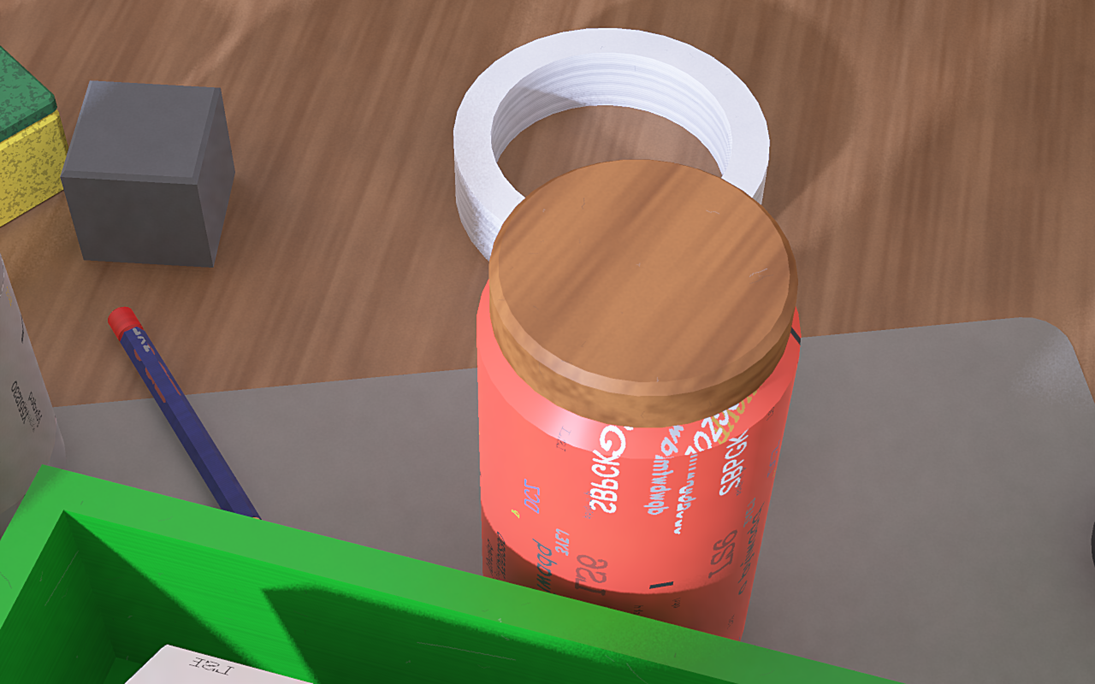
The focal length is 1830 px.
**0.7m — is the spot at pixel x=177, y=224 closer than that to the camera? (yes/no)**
yes

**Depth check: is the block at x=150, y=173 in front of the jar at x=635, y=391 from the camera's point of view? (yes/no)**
no

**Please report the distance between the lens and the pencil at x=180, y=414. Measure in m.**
0.527

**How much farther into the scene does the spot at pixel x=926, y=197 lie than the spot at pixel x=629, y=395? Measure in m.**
0.230

